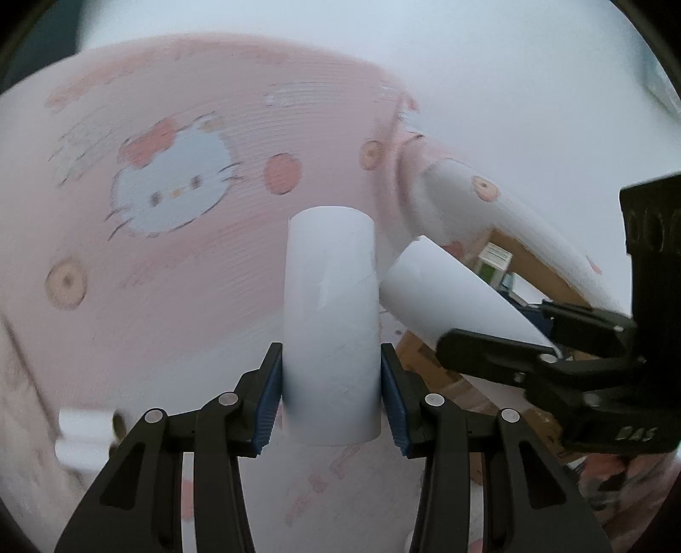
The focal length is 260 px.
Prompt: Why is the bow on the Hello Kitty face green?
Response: It isn't green; it's reddish pink.

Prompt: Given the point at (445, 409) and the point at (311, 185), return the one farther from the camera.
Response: point at (311, 185)

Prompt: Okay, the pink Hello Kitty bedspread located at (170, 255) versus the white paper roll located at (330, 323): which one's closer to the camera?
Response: white paper roll

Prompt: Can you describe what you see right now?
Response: My gripper is holding a white cylinder over a pink and white Hello Kitty fabric, with other white cylinders, a cardboard box and a second black gripper also in view.

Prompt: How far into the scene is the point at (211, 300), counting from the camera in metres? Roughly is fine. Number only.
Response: 0.32

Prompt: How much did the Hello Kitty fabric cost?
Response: I can't tell its price from what I see.

